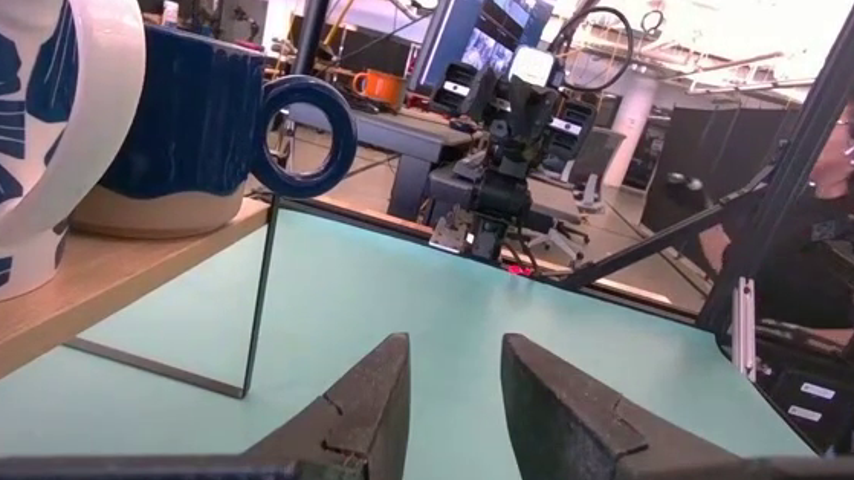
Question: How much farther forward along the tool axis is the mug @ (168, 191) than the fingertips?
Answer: 11 centimetres

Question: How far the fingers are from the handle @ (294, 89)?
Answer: 19 centimetres

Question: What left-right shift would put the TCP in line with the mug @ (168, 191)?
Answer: left: 12 centimetres

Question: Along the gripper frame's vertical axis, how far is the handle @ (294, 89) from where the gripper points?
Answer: up: 5 centimetres

